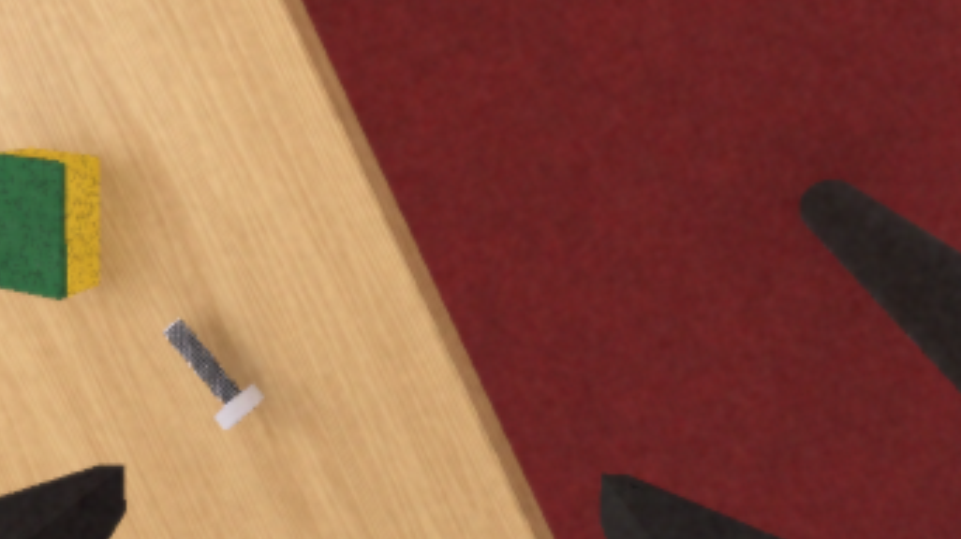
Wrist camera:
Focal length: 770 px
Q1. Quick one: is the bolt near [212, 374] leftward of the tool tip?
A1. Yes.

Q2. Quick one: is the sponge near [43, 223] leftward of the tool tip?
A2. Yes.

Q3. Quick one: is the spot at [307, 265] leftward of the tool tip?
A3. Yes.

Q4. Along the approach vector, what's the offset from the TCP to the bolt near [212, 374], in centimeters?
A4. 32.6cm.

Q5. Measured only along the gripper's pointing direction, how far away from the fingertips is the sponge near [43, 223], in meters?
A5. 0.331m.

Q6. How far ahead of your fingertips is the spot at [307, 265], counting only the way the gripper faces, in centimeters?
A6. 32.2cm.

